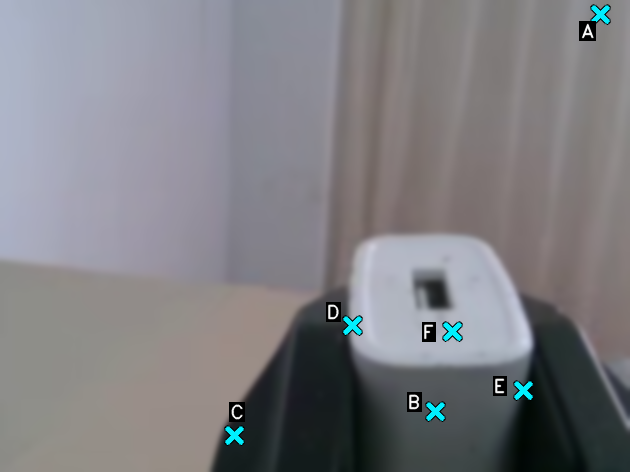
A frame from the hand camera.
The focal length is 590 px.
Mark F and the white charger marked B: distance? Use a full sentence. A string stretched from mark F to the white charger marked B would measure 1.0 centimetres.
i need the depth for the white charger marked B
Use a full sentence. The range from the camera to the white charger marked B is 6.6 centimetres.
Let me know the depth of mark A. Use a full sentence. From the viewpoint of this photo, mark A is 130.6 centimetres away.
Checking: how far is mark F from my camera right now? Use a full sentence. The estimated depth of mark F from the camera is 6.9 centimetres.
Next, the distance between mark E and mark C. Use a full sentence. The segment joining mark E and mark C has a length of 3.4 centimetres.
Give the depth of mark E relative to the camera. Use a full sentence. Seen from the camera, mark E lies at a depth of 6.8 centimetres.
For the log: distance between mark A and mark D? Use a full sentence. Taking depth into account, mark A and mark D are 148.7 centimetres apart.
